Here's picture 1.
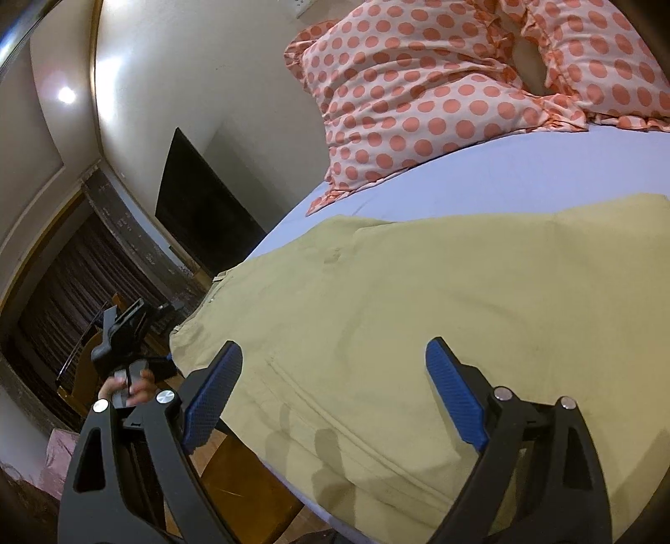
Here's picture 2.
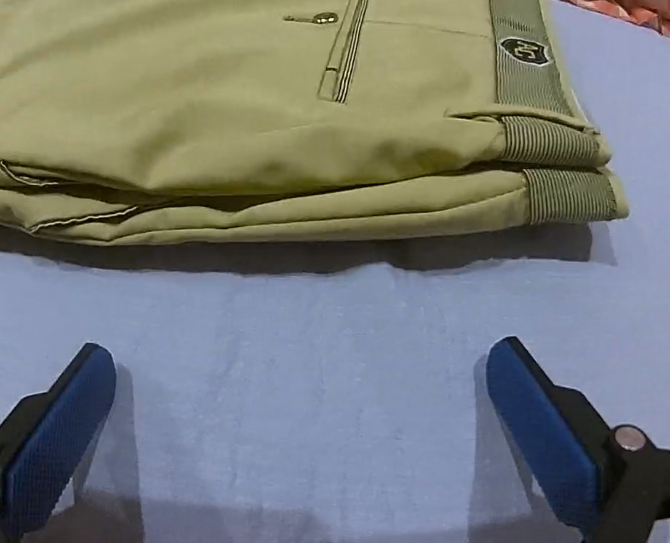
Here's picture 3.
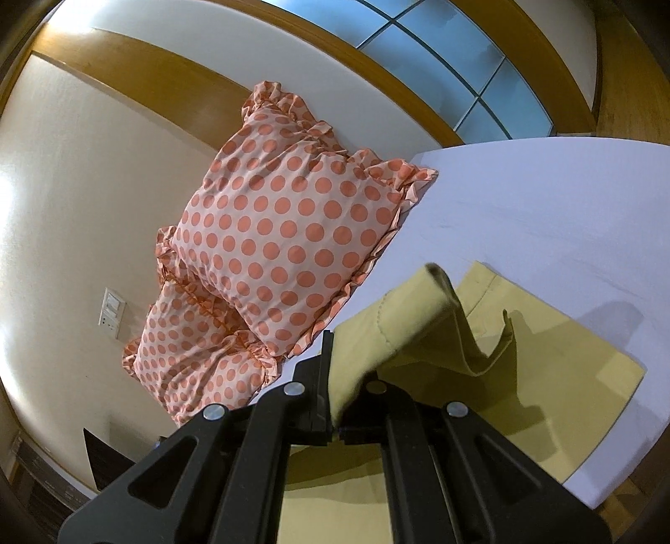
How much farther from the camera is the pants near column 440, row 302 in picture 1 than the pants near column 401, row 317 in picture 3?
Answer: 3.5 in.
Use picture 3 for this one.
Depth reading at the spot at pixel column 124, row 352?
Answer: 24.7 in.
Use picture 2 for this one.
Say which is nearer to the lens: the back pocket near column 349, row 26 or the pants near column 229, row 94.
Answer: The pants.
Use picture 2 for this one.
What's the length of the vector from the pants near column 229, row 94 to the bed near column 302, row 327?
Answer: 3.2 in.
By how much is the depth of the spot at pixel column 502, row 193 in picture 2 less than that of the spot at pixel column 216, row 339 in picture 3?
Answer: 17.9 in.
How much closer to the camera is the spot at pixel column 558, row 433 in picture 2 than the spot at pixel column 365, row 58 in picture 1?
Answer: 10.7 in.
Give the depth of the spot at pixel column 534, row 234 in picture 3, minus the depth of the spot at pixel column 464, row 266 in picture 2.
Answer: 1.3 in.
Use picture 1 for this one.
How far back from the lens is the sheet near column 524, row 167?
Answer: 7.7 in.
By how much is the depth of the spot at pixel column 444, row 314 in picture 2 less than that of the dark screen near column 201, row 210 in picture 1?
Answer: 36.4 in.
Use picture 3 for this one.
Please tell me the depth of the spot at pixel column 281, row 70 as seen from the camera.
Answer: 17.8 in.
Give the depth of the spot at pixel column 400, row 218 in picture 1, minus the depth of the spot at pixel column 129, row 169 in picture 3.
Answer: -8.0 in.
